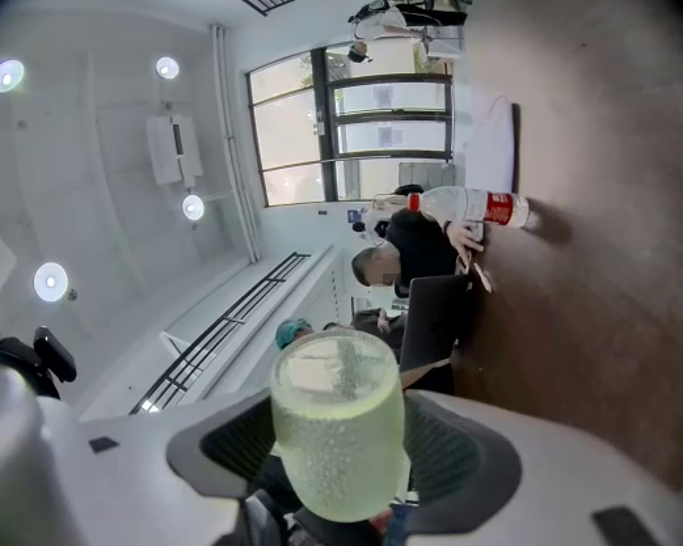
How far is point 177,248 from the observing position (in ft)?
12.133

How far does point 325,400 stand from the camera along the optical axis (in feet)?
0.292

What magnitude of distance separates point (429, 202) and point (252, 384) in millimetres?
2340

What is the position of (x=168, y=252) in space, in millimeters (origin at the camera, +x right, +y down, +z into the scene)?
(-3714, -537, 3485)

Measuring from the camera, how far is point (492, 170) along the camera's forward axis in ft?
1.295

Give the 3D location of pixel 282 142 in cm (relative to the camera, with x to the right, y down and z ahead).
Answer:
(-132.6, -300.9, 405.1)

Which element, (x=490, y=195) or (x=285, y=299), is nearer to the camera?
(x=490, y=195)

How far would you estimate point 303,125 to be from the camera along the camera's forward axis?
375.9cm

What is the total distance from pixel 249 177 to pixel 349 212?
8.509 ft

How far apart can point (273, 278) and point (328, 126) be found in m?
3.383

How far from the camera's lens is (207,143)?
3.630 meters

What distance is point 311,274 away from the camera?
3556 millimetres

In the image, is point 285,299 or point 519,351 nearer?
point 519,351

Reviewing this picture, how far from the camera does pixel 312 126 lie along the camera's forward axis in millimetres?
3732

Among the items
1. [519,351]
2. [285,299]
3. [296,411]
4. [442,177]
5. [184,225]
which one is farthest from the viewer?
[184,225]

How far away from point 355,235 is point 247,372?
3.381 metres

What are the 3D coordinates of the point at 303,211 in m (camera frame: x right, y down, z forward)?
(-0.868, -1.425, 4.456)

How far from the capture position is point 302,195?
4.515 metres

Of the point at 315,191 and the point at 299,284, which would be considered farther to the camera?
the point at 315,191

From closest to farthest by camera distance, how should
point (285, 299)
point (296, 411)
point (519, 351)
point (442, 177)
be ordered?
point (296, 411), point (519, 351), point (285, 299), point (442, 177)

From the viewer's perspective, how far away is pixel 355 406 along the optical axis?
0.263 ft

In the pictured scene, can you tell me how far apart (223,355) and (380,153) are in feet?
14.197

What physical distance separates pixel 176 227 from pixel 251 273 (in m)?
2.009
